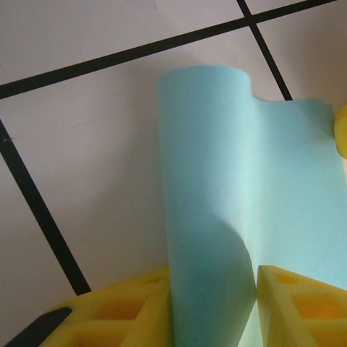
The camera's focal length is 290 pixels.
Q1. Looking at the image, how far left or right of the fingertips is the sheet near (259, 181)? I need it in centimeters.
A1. That's 1.6 cm right.

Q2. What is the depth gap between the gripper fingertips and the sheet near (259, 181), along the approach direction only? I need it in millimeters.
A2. 28 mm more.

